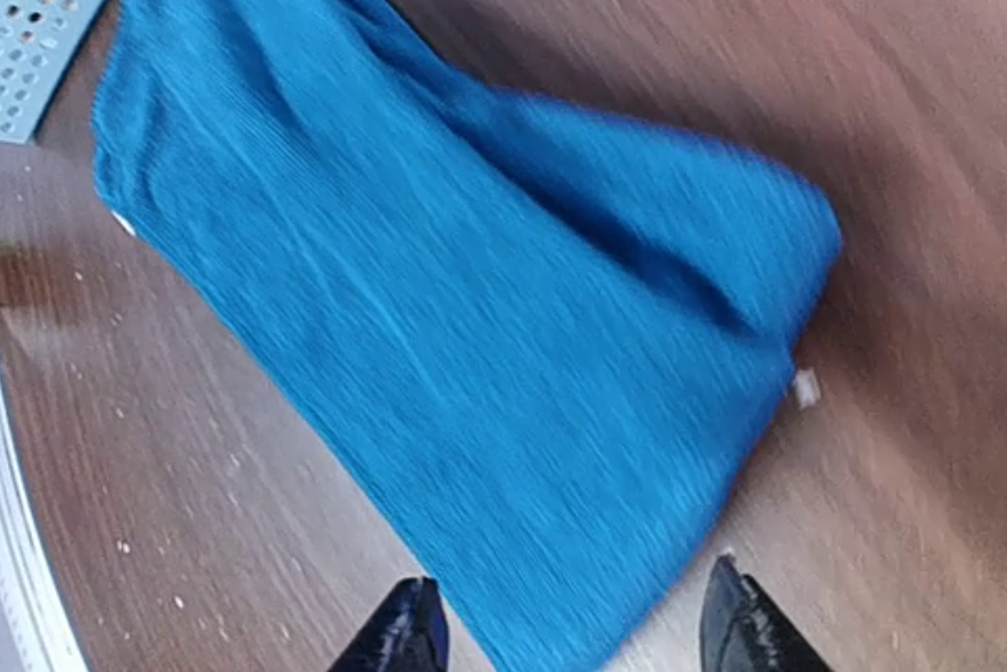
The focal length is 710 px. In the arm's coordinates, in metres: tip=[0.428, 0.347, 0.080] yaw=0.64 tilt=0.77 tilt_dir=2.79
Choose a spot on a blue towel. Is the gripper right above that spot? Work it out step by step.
Blue towel: at (532, 308)
Spot straight below the gripper: (697, 535)
Offset right in the image ~ -0.037 m
Offset up in the image ~ 0.051 m
Image right, in the arm's axes = (cos(yaw), sin(yaw)) = (cos(0.64), sin(0.64)) = (0.802, 0.597)
Image up, in the arm's axes = (-sin(yaw), cos(yaw)) = (-0.597, 0.802)
Move = offset right * image right + offset up * image up = -0.037 * (0.802, 0.597) + 0.051 * (-0.597, 0.802) = (-0.060, 0.019) m
New position = tip + move = (0.428, 0.347) + (-0.060, 0.019) = (0.368, 0.366) m
Length of the move = sqrt((-0.060)**2 + 0.019**2) = 0.063 m
Lined up (within 0.02 m)? 0.063 >= 0.02, so no
